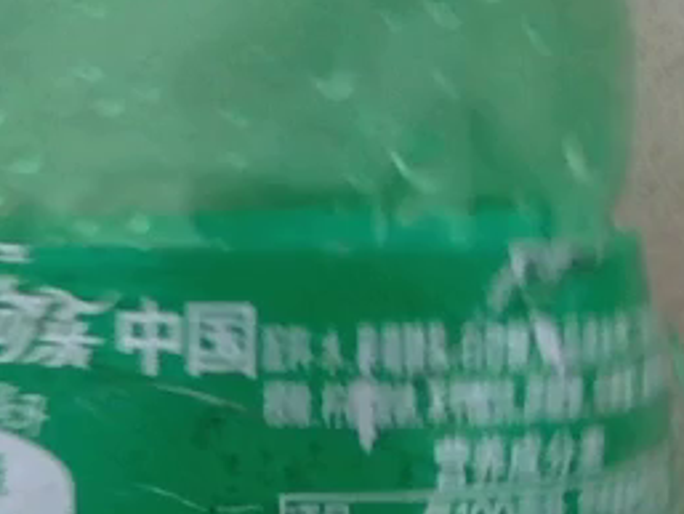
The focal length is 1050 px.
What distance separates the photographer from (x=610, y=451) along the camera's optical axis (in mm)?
60

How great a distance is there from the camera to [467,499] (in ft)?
0.186

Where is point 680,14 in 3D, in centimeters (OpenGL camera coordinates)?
(3.1, 2.2, -9.8)

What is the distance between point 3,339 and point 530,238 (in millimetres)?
29

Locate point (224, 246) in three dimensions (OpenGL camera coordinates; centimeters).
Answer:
(-0.6, 0.1, -5.5)

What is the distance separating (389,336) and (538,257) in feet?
0.033

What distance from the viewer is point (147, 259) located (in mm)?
54

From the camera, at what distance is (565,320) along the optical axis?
0.059 m

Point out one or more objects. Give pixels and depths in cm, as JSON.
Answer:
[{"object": "green bottle", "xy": [259, 339], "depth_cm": 5.4}]

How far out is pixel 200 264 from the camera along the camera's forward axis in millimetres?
54

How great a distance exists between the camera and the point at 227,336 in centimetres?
5.4

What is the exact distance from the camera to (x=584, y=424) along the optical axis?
2.34 inches

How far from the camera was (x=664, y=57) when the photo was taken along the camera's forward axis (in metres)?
0.099
